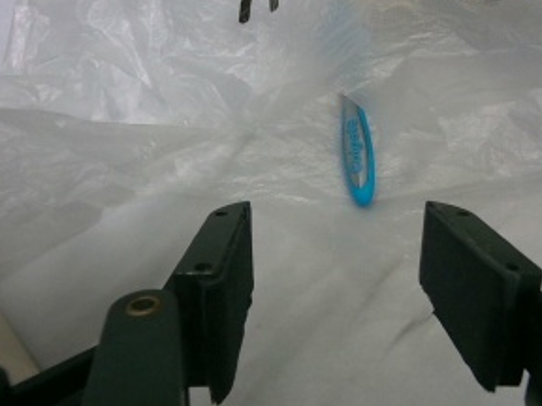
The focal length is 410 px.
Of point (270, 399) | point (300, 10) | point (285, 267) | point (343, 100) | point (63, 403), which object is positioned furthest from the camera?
point (300, 10)

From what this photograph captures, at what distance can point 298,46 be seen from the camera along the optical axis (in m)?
0.211

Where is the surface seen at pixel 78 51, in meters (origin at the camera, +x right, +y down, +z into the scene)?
(-0.101, -0.080, 0.223)

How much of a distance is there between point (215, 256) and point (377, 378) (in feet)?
0.284

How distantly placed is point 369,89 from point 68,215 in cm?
14.4

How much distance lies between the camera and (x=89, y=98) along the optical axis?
0.204 m

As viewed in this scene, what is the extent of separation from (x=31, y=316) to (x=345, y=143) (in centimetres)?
13.8

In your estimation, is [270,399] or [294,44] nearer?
[270,399]

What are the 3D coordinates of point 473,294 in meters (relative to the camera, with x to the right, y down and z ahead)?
(0.039, 0.018, 0.076)

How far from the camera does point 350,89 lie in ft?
0.635

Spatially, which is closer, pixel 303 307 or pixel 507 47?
pixel 303 307

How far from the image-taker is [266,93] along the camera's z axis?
0.196 metres

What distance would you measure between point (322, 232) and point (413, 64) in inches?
3.96

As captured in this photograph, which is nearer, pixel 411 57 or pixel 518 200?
pixel 518 200

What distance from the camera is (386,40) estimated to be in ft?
0.674

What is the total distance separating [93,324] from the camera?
0.485 ft

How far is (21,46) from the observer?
0.753 feet

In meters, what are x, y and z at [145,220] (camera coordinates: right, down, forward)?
(-0.050, 0.007, 0.168)

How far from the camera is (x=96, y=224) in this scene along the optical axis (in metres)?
0.168

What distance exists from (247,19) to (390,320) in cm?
17.4

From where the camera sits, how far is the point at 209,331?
0.070 m

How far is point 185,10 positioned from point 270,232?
0.148 metres

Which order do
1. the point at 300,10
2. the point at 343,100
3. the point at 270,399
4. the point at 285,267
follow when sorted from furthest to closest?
the point at 300,10 > the point at 343,100 > the point at 285,267 > the point at 270,399
